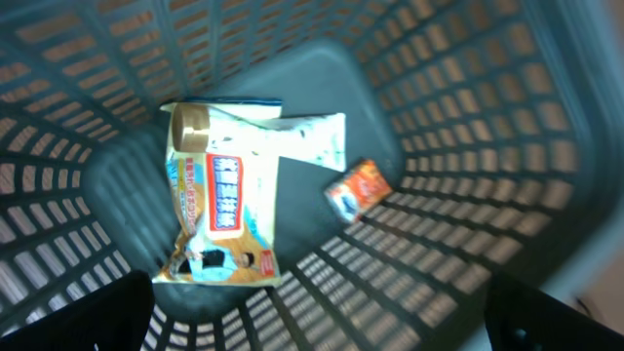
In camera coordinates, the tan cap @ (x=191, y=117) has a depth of 30 centimetres.
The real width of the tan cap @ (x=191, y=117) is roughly 4 centimetres.
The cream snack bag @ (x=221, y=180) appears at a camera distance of 34 centimetres.
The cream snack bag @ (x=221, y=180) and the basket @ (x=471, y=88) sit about 27 centimetres from each other.
